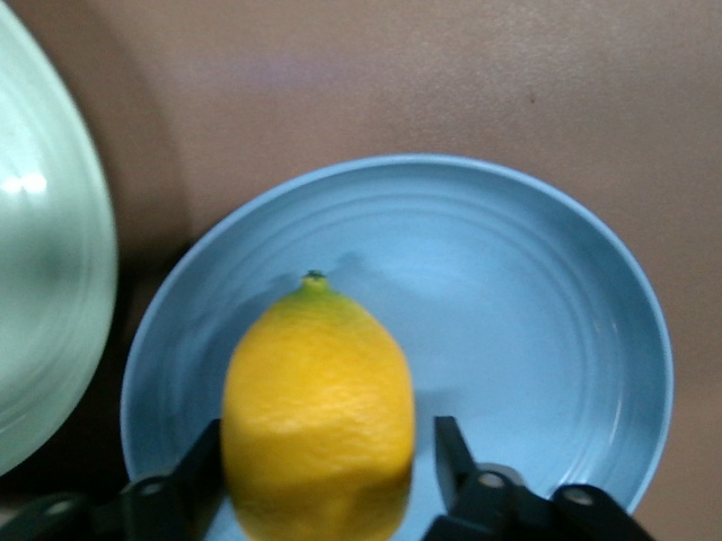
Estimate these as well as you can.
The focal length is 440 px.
Say which is more distant from the camera: the blue plate located at [508, 304] or the lemon located at [317, 406]. Use a full sentence. Answer: Between the lemon located at [317, 406] and the blue plate located at [508, 304], the one that lies farther from the camera is the blue plate.
Determine the additional camera distance of the spot at [283, 295] over the spot at [350, 366]. (Unit: centimetres) Use a full sentence. Answer: The camera's distance to the spot at [283, 295] is greater than its distance to the spot at [350, 366] by 3.4 centimeters.
Which is nearer in depth, the spot at [430, 452] or the spot at [340, 450]? Use a full sentence. Answer: In the comparison between the spot at [430, 452] and the spot at [340, 450], the closer to the camera is the spot at [340, 450].
Camera-to-spot at [522, 171] range in centimetres? Use a full sentence. Answer: In camera coordinates, the spot at [522, 171] has a depth of 15.8 centimeters.
How far back from the lens is the spot at [578, 83] in centimetres? Use a full sentence. Answer: As far as I can tell, the spot at [578, 83] is 15.3 centimeters from the camera.
Distance of the spot at [26, 167] from the lens in centimetres? Use a full sentence. Answer: The camera is separated from the spot at [26, 167] by 12.8 centimeters.
